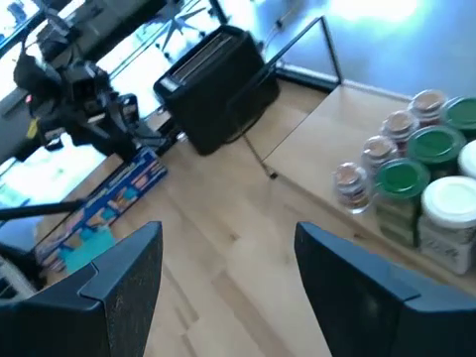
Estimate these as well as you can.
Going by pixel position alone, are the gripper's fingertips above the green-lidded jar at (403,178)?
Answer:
No.
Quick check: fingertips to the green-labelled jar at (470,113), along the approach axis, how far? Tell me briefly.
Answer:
Around 20.7 cm to go.
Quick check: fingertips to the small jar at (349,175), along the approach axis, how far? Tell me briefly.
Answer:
Around 29.6 cm to go.
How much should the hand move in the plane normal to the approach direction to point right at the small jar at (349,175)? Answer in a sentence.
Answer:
The in-plane displacement from the gripper axis to the small jar at (349,175) amounts to 18.3 cm right and 8.4 cm down.
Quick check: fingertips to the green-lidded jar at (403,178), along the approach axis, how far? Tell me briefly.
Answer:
Around 18.3 cm to go.
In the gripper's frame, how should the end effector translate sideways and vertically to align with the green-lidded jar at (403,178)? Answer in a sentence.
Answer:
The gripper should go 17.8 cm right and 4.8 cm down.
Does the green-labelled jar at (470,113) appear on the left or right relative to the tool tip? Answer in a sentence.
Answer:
The answer is right.
